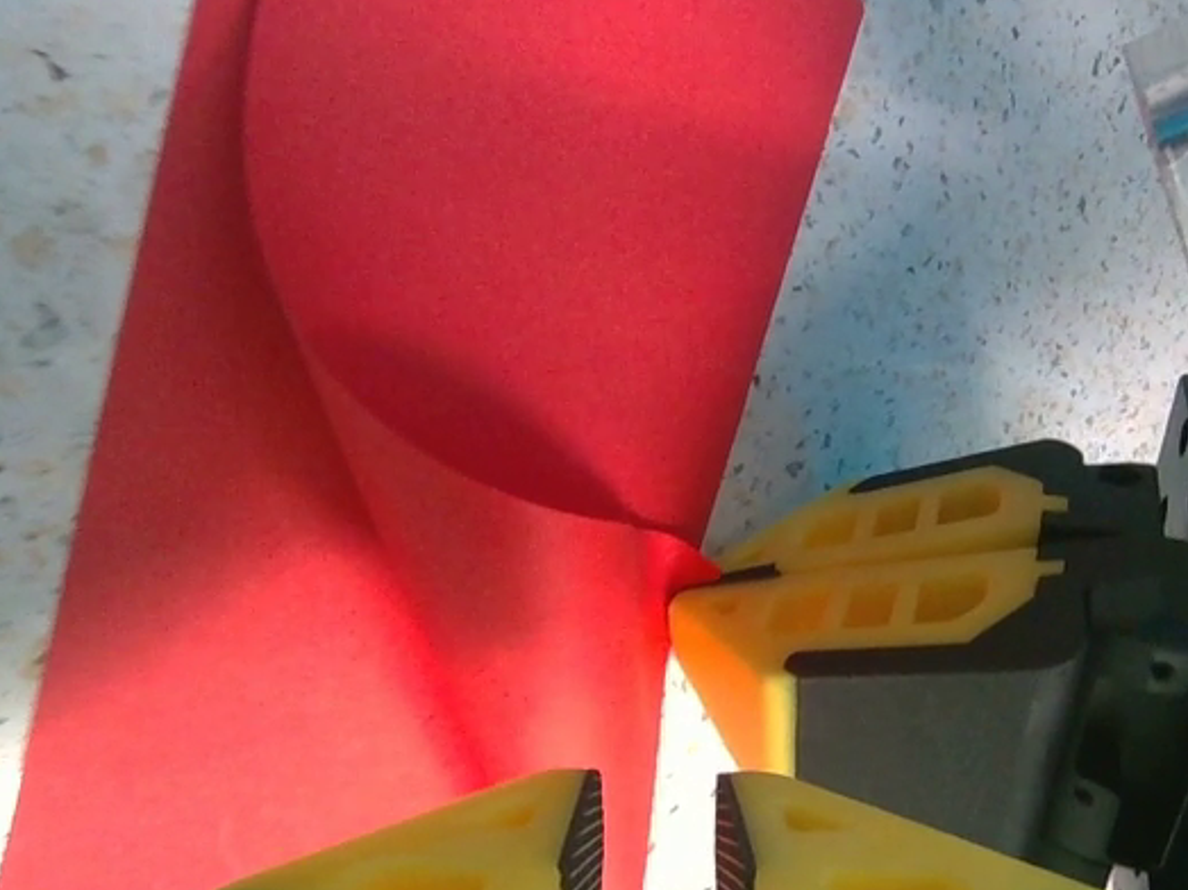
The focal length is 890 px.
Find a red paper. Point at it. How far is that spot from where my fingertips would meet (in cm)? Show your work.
Where the fingertips would meet: at (659, 811), depth ~ 9.3 cm
Red paper: at (489, 180), depth ~ 12.4 cm
Forward = object depth - fingertip depth = 12.4 - 9.3 = 3.1 cm
Right of the fingertips ~ -2.3 cm
Down from the fingertips ~ -7.7 cm
Distance = sqrt(forward**2 + right**2 + down**2) = sqrt(3.1**2 + (-2.3)**2 + (-7.7)**2) = 8.6 cm
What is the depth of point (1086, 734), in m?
0.115
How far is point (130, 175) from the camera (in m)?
0.099
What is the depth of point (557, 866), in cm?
6.9
